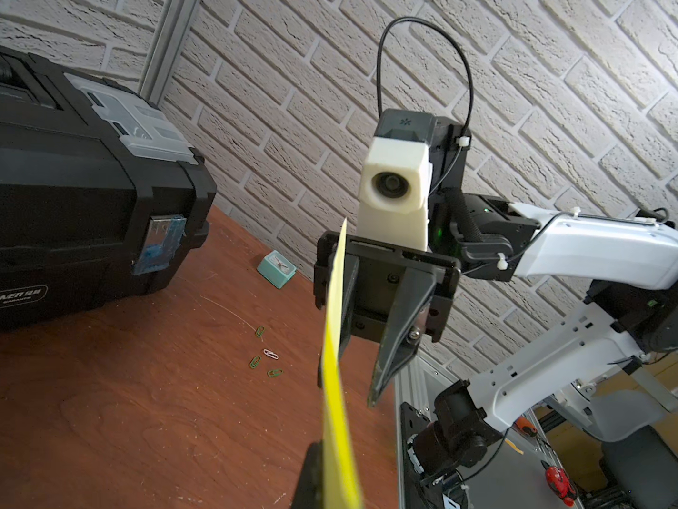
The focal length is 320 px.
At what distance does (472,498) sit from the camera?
0.534 meters

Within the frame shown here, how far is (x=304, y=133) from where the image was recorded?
664 millimetres

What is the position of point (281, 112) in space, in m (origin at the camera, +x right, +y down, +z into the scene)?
(-0.117, -0.267, 0.658)

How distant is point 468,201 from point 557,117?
41.2cm

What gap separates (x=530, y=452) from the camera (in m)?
0.781

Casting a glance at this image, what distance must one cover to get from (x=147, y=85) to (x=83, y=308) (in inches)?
18.84

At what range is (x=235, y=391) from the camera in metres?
0.398

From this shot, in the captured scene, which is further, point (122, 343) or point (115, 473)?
point (122, 343)

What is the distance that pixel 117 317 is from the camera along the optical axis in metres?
0.369

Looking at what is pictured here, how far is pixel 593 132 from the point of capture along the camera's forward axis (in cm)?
60.0

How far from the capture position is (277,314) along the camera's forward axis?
1.836 ft

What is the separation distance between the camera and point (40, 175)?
0.229 meters

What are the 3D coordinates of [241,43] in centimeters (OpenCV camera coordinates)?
(-18.9, -38.0, 62.8)

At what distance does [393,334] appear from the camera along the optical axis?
0.200m

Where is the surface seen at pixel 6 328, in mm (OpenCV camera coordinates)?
(-308, 64, 283)

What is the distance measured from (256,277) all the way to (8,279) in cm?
36.6

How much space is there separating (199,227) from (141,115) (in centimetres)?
13.2

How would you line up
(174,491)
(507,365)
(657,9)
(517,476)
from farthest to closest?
(517,476) > (657,9) > (507,365) > (174,491)

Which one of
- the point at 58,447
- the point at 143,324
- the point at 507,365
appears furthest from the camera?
the point at 507,365

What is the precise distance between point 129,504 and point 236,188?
1.881 feet

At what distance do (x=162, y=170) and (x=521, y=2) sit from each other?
611mm

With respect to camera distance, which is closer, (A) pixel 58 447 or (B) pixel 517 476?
(A) pixel 58 447

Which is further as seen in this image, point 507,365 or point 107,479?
point 507,365
